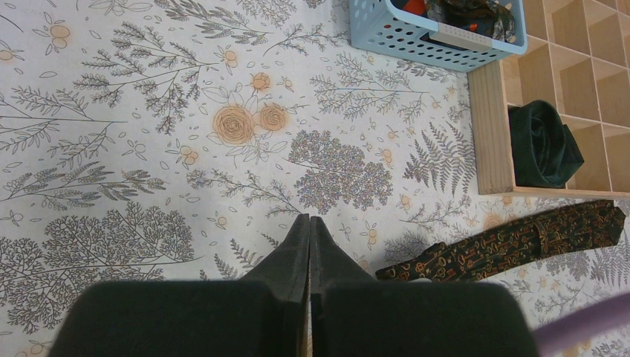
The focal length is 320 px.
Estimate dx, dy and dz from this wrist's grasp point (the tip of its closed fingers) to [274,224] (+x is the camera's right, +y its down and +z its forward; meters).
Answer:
(-0.039, 0.023, 0.164)

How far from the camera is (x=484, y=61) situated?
41.2 cm

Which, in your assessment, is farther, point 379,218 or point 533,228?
point 533,228

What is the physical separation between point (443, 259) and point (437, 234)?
0.049 meters

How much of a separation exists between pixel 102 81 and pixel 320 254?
274mm

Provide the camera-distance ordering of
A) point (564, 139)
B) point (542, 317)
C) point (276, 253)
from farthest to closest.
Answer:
point (542, 317)
point (564, 139)
point (276, 253)

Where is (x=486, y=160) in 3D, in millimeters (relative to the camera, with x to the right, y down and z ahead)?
(226, -29, 422)

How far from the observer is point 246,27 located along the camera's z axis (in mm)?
330

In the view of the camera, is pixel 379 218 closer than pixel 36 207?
No

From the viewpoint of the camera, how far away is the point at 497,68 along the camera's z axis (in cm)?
41.3

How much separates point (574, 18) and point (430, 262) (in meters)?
0.509

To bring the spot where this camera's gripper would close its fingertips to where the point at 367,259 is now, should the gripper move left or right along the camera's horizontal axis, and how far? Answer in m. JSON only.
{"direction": "right", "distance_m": 0.058}

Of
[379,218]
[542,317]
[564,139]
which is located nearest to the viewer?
[379,218]

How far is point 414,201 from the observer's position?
386mm

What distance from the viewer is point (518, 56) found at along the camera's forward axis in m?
0.500

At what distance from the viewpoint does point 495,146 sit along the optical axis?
1.352 feet

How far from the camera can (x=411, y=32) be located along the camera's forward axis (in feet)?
1.116

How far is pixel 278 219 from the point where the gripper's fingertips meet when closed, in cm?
17.1

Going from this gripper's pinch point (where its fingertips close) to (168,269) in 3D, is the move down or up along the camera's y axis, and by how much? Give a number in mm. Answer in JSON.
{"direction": "down", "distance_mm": 56}

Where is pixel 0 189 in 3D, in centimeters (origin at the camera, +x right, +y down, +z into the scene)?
(-23.4, 0.5, 23.4)

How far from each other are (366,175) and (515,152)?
0.197 metres

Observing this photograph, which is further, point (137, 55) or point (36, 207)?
point (137, 55)

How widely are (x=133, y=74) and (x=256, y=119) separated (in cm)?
11.4

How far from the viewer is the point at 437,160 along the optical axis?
1.347 ft

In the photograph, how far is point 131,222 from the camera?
0.264 meters

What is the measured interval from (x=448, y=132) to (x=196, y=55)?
12.59 inches

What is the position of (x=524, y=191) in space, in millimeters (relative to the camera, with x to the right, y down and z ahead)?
(259, 12, 396)
